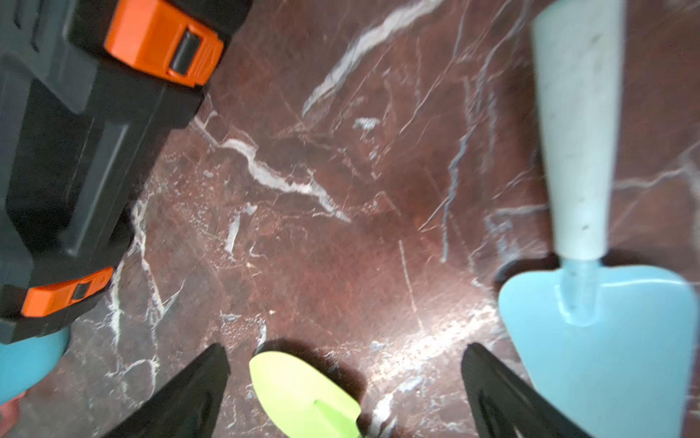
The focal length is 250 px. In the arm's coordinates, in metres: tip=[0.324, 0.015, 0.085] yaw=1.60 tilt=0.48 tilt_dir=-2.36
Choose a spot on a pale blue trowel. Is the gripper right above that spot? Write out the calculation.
Pale blue trowel: pixel (601, 326)
Where the gripper would land: (382, 283)
Offset right in the image: about 0.115 m
Offset up in the image: about -0.005 m
Image right, in the arm's axes = (cos(yaw), sin(yaw)) = (cos(1.60), sin(1.60)) = (-0.029, 1.000)
Image up, in the arm's axes = (-sin(yaw), cos(yaw)) = (-1.000, -0.029)
Move = offset right * image right + offset up * image up = 0.115 * (-0.029, 1.000) + (-0.005) * (-1.000, -0.029) = (0.002, 0.115) m
Target = tip + move = (0.324, 0.015) + (0.002, 0.115) = (0.326, 0.130) m
Length of the move = sqrt(0.002^2 + 0.115^2) = 0.115 m
Lined up (within 0.02 m)? 0.115 >= 0.02, so no
